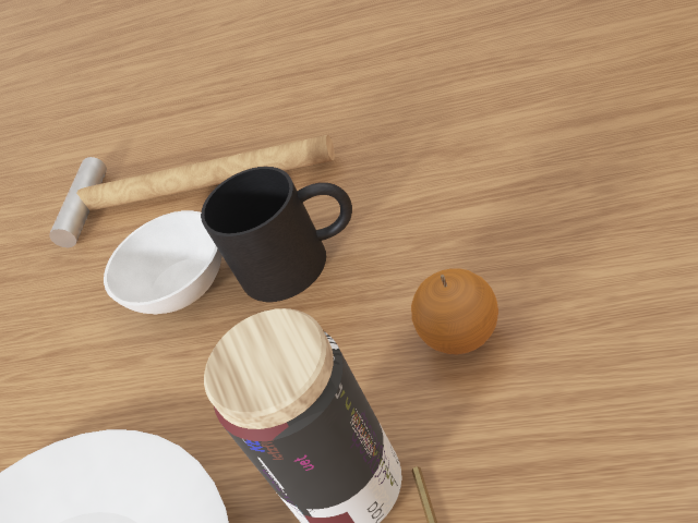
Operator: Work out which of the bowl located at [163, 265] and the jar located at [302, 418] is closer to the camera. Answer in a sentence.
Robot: The jar is nearer.
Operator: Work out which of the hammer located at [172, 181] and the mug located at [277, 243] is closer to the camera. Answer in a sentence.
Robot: The mug is nearer.
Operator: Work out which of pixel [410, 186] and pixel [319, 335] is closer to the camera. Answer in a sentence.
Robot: Pixel [319, 335] is nearer.
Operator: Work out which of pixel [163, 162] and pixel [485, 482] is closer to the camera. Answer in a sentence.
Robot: Pixel [485, 482] is nearer.
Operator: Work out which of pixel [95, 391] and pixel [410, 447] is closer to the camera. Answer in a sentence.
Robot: Pixel [410, 447] is nearer.
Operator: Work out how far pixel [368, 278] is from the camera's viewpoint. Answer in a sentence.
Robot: The camera is 63.3 centimetres from pixel [368, 278].
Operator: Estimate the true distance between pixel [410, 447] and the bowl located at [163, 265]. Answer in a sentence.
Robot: That's roughly 31.2 centimetres.
